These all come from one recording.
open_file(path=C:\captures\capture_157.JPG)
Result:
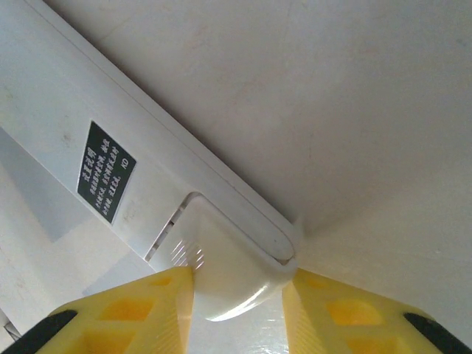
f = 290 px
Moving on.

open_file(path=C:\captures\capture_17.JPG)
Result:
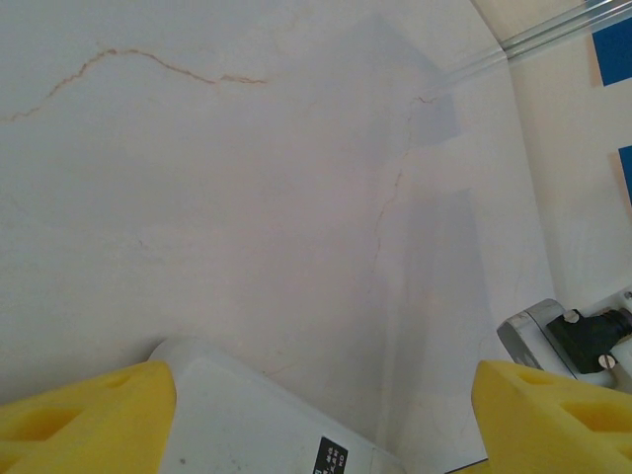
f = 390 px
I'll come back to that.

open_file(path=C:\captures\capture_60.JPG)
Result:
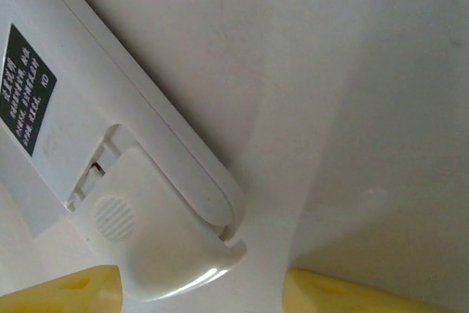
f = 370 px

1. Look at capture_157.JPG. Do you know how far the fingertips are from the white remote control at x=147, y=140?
Approximately 5.2 cm.
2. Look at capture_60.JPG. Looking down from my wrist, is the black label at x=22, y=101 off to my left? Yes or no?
yes
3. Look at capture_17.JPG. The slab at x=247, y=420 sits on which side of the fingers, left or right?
Confirmed: left.
